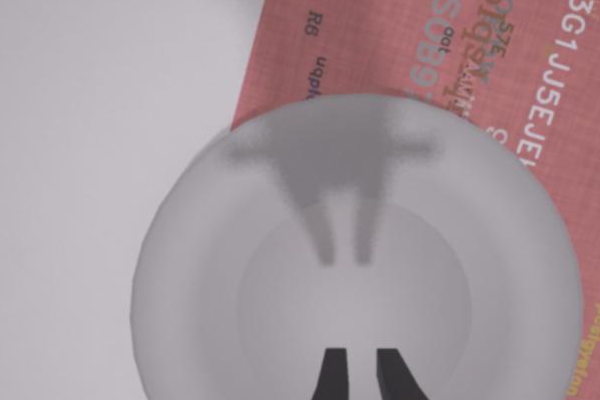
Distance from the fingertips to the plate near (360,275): seventy-six millimetres.
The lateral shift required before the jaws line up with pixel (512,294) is ninety-two millimetres to the right.
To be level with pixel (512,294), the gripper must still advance sixty-eight millimetres.
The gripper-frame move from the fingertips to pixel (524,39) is ninety-seven millimetres to the right, one hundred fifty-four millimetres up and seventy-eight millimetres forward.
